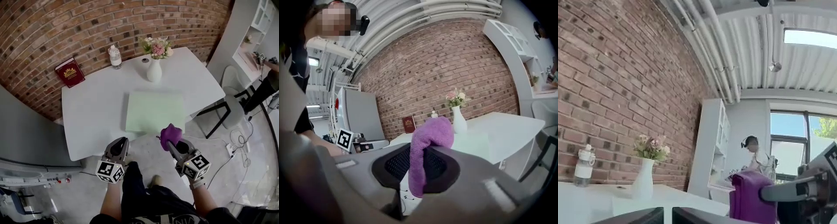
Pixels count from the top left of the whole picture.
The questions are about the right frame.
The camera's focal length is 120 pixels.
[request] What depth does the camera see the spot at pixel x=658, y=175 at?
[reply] I'd estimate 931 mm.
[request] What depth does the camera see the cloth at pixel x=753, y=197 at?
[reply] I'd estimate 176 mm.
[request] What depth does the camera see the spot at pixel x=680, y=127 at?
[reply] I'd estimate 1334 mm.
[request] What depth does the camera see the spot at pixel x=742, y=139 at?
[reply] I'd estimate 2561 mm.
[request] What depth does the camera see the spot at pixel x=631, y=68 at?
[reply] I'd estimate 790 mm.
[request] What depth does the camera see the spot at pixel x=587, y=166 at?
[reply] I'd estimate 367 mm.
